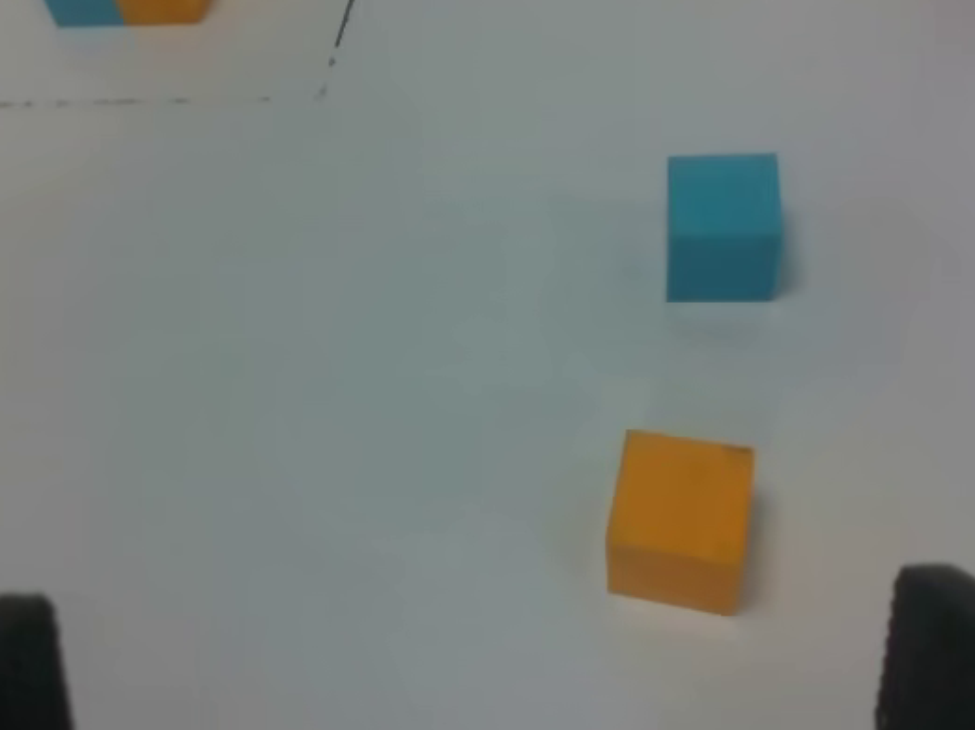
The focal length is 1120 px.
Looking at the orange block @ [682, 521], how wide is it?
41 millimetres
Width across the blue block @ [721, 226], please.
40 millimetres
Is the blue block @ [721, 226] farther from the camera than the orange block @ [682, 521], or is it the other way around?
the blue block
